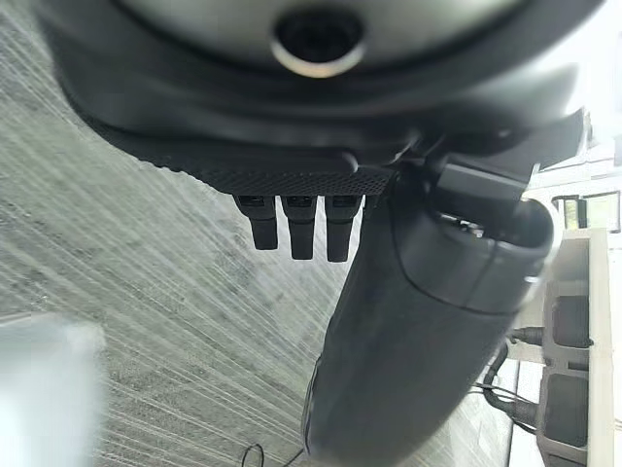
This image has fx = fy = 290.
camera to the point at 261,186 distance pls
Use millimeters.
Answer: 88
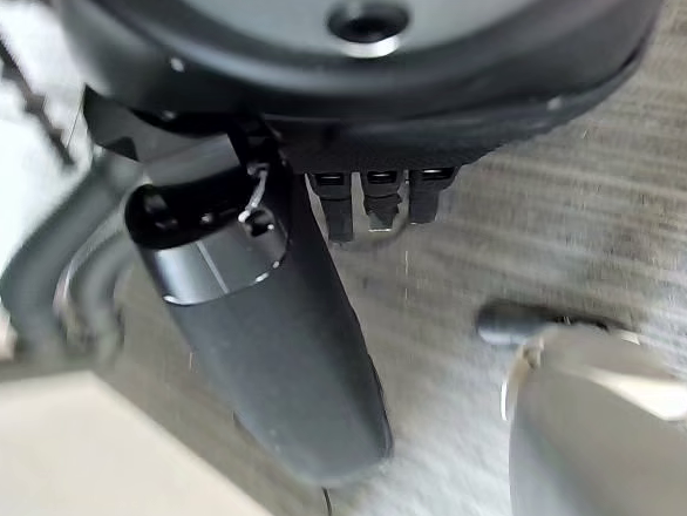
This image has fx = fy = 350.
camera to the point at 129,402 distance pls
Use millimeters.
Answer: 813
